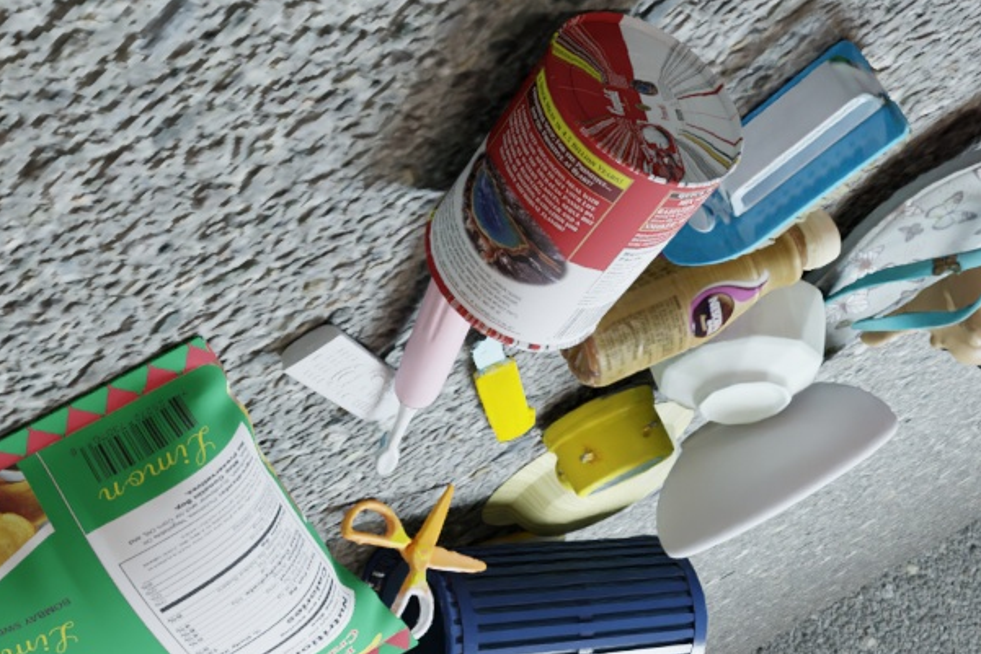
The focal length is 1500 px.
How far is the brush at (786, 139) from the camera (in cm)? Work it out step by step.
Edges: (664, 255), (883, 87)
Actual span parallel to the image plane ≈ 13.4 cm
Apparent span = √((883 − 664)² + (255 − 87)²) = 276 px
Depth = focal length × actual span / apparent span = 1500 × 13.4 / 276 = 72.8 cm
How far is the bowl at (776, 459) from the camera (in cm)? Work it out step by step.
Edges: (657, 532), (889, 407)
Actual span parallel to the image plane ≈ 17.7 cm
Apparent span = √((889 − 657)² + (532 − 407)²) = 264 px
Depth = focal length × actual span / apparent span = 1500 × 17.7 / 264 = 100.6 cm
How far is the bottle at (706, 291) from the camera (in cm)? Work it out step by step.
Edges: (563, 357), (838, 231)
Actual span parallel to the image plane ≈ 16.7 cm
Apparent span = √((838 − 563)² + (357 − 231)²) = 302 px
Depth = focal length × actual span / apparent span = 1500 × 16.7 / 302 = 82.9 cm
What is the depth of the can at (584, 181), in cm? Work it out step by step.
Edges: (684, 45), (466, 320)
Actual span parallel to the image plane ≈ 14.3 cm
Apparent span = √((684 − 466)² + (320 − 45)²) = 351 px
Depth = focal length × actual span / apparent span = 1500 × 14.3 / 351 = 61.1 cm
